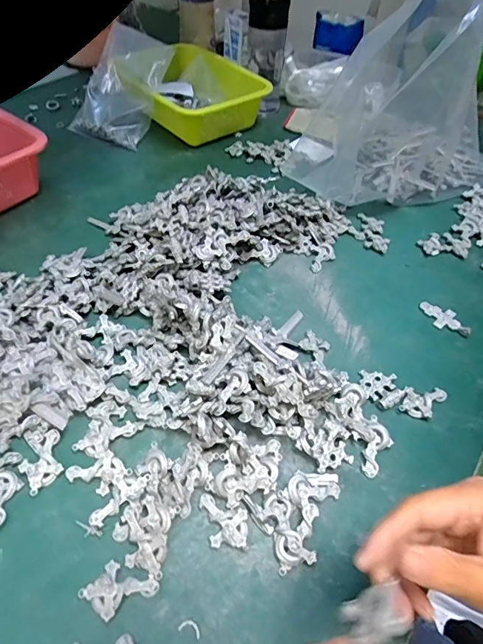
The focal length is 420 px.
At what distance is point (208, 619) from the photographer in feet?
0.946

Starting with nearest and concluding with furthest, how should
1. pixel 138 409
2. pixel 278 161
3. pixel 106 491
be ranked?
pixel 106 491 → pixel 138 409 → pixel 278 161

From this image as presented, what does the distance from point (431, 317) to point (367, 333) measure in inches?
3.14

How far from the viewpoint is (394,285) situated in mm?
512

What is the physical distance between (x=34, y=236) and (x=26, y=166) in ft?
0.332

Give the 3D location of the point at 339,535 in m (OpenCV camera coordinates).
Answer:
(0.075, 0.163, 0.323)

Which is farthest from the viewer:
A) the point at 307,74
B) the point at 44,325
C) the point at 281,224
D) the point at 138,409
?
the point at 307,74

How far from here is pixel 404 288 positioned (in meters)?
0.507

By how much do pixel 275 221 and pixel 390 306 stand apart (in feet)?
0.567

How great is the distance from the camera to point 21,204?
1.930ft

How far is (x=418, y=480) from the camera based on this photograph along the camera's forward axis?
13.81 inches

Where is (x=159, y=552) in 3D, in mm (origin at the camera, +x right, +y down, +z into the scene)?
(-59, 167, 307)

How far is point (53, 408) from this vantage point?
1.204 feet

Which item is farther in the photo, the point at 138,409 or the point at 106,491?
the point at 138,409

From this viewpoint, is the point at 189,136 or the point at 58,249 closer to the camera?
the point at 58,249

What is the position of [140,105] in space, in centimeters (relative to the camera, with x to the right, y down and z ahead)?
(-17.3, -37.1, 71.5)

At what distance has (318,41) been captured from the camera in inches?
90.17

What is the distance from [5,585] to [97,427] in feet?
0.402

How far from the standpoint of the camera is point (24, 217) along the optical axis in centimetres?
57.2

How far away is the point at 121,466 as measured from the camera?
348 millimetres

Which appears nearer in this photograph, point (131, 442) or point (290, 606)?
point (290, 606)

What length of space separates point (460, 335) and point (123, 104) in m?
0.647

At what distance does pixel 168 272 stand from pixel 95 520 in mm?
259
